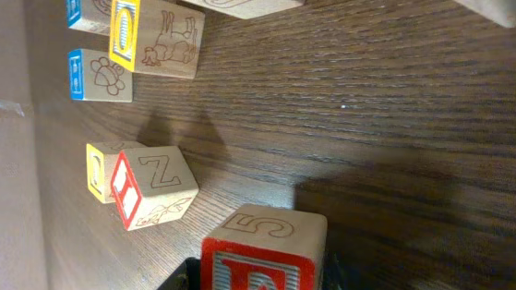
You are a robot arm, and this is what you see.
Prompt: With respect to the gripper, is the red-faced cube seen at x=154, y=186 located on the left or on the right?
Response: Left

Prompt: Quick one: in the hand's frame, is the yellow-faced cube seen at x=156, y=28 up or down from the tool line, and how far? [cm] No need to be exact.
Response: 7 cm up

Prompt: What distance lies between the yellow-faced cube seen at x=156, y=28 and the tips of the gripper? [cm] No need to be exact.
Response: 10 cm

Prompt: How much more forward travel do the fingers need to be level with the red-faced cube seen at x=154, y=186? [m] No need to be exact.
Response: 0.05 m

